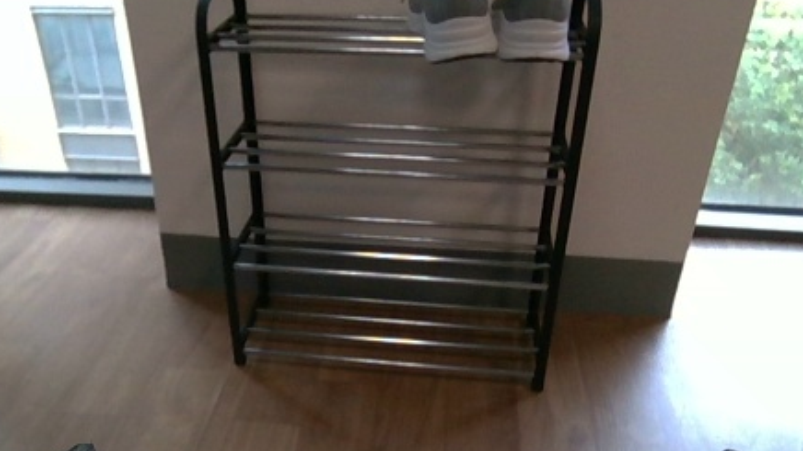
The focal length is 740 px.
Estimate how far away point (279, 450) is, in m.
0.96
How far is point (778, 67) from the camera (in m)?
1.34
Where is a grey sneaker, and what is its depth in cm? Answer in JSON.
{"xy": [531, 10], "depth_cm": 79.3}
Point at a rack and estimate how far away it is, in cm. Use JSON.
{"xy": [428, 315], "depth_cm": 124.3}
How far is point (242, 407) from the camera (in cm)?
103.4
